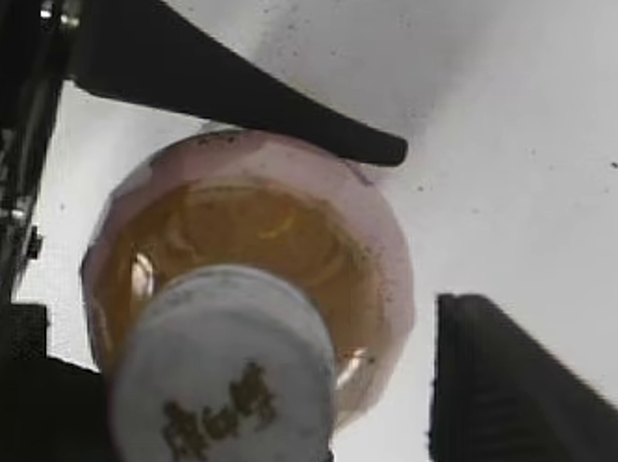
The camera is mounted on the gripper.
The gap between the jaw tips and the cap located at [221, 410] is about 1.1 cm.
